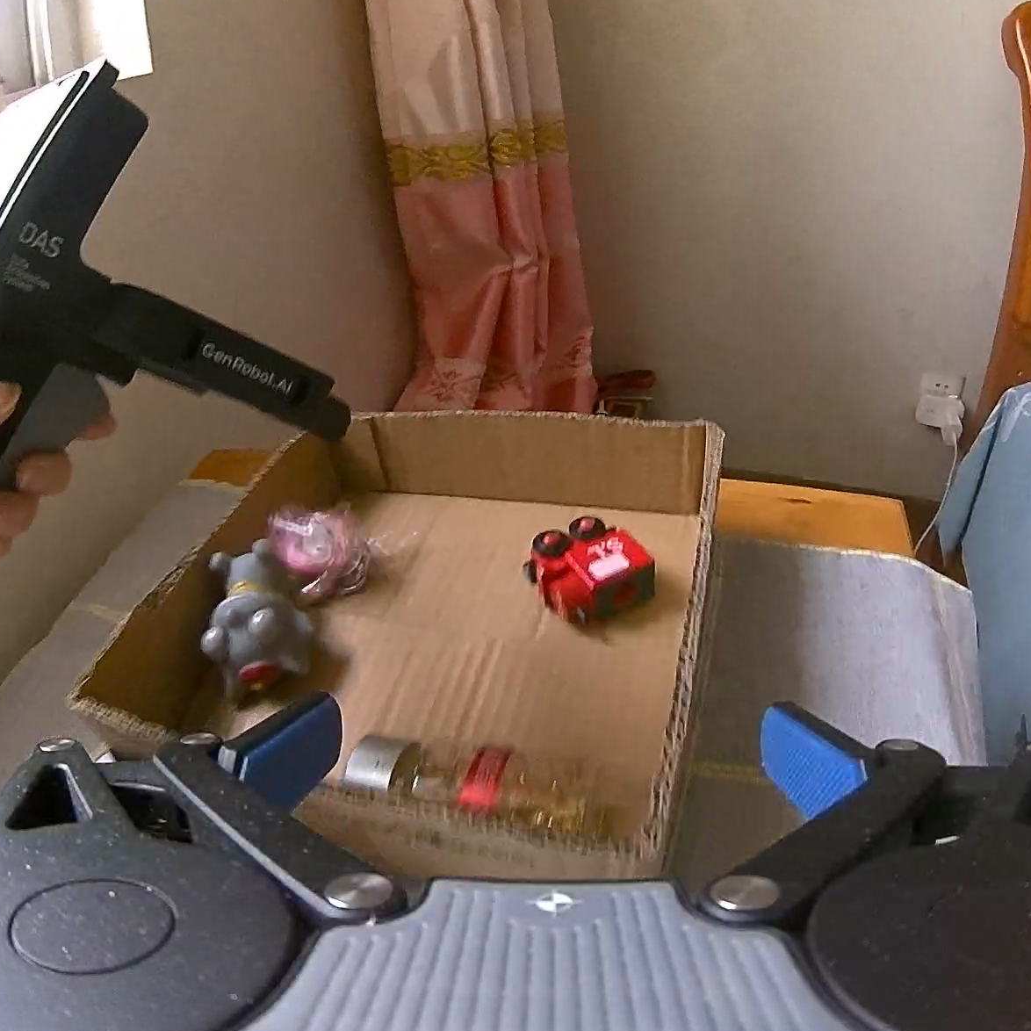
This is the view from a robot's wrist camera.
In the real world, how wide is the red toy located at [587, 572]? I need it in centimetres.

roughly 5.6 cm

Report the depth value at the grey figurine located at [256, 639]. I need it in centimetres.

roughly 28.4 cm

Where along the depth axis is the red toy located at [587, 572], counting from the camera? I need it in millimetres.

roughly 314 mm

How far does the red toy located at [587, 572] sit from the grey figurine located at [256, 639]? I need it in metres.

roughly 0.162 m

